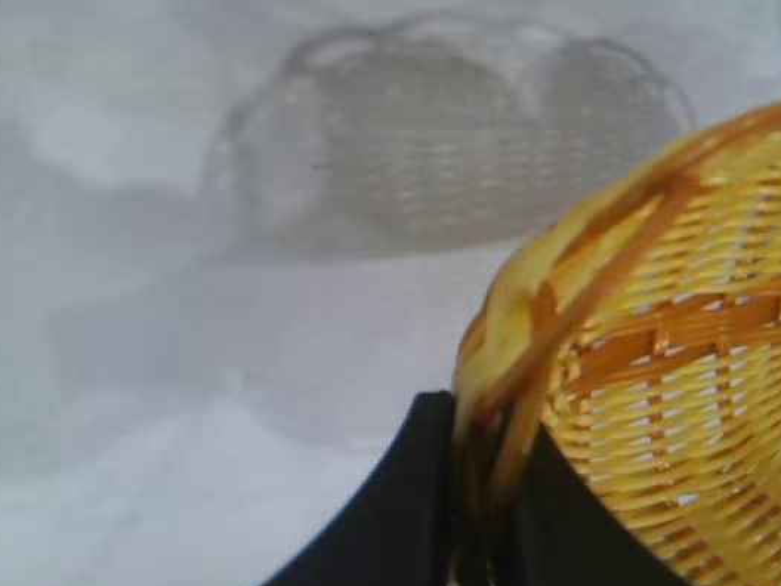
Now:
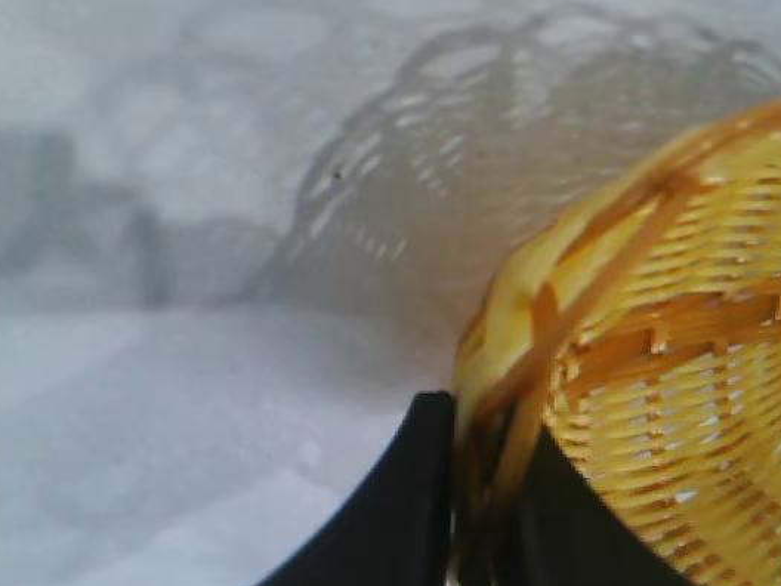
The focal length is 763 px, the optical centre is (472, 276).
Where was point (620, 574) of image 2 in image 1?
on the gripper
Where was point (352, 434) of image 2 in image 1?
[367, 415]
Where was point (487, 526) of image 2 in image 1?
on the gripper
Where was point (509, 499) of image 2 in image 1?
on the gripper
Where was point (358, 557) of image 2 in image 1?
on the gripper
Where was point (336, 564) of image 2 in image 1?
on the gripper
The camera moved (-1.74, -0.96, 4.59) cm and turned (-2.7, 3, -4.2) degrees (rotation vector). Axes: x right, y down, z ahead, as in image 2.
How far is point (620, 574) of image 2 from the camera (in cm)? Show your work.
In image 1: it moves with the camera, so can't triangulate
Depth: about 7.3 cm
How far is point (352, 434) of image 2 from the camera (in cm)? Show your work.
In image 1: (367, 415)
Lens distortion: small
With the camera's turn undone = (367, 415) rotated by (2.7, -3, 4.2) degrees = (318, 370)
Disparity in y = 370 - 434 = -64 px
Pixels from centre = 370 - 276 = 94 px
Depth = (focal length * move down - pixels from centre * move ahead) / disparity = (763 * (-0.96) - 94 * 4.59) / (-64) = (-732.48 - 431.46) / (-64) = -1163.94 / (-64) = 18.2 cm
